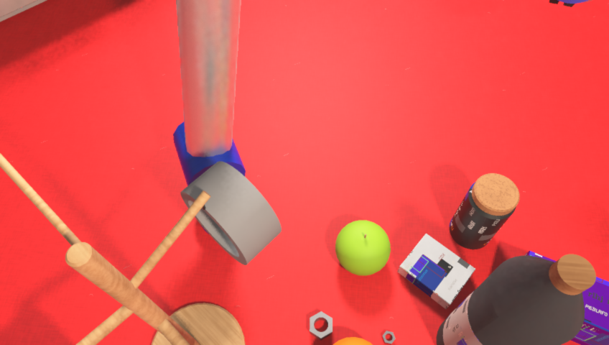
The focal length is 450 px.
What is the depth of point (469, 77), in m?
0.898
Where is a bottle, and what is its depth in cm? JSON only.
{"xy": [523, 304], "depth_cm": 40.7}
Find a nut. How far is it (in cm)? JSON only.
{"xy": [324, 318], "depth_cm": 64.3}
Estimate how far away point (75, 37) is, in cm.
98.5
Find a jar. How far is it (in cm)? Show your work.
Location: (484, 210)
Edges: (465, 196), (501, 226)
Span in pixels = √((501 − 465)² + (226 − 196)²) = 47 px
Physical span ≈ 6.4 cm
Depth = focal length × physical span ÷ span in pixels = 450 × 6.4 ÷ 47 = 61.3 cm
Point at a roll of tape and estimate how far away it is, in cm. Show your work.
Location: (233, 212)
Edges: (200, 175), (265, 247)
Span in pixels = √((265 − 200)² + (247 − 175)²) = 97 px
Physical span ≈ 9.4 cm
Depth = focal length × physical span ÷ span in pixels = 450 × 9.4 ÷ 97 = 43.6 cm
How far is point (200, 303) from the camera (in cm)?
66.2
